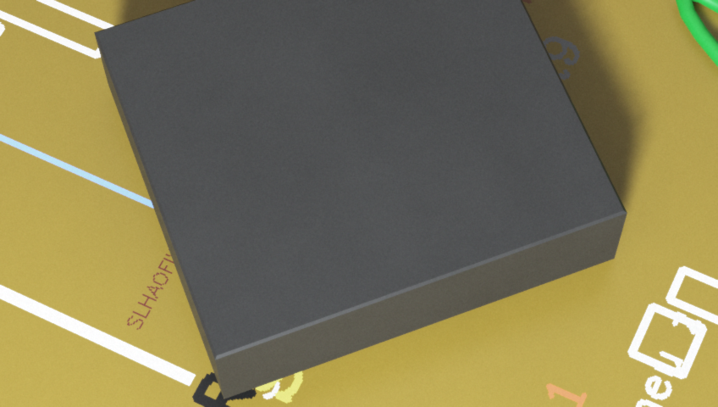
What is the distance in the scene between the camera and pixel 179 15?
0.565 metres

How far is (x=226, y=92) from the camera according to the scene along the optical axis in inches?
21.76

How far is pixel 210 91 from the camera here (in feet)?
1.815

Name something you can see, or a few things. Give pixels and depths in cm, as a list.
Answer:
- box (353, 168): 54.1 cm

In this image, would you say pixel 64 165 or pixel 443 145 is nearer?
pixel 443 145

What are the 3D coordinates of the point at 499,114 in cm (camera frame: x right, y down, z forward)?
(4.2, -2.7, 54.9)

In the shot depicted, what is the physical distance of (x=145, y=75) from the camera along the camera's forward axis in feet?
1.823

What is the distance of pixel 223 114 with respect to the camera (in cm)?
54.9

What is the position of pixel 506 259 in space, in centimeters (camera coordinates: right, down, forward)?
(4.3, 1.6, 53.2)

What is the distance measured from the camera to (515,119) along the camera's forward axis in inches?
21.56

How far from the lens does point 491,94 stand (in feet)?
1.809

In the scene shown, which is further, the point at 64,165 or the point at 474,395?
the point at 64,165

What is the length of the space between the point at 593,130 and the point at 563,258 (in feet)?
0.184

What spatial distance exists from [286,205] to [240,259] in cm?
2.2

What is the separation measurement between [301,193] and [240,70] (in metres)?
0.046

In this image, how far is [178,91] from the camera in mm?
553
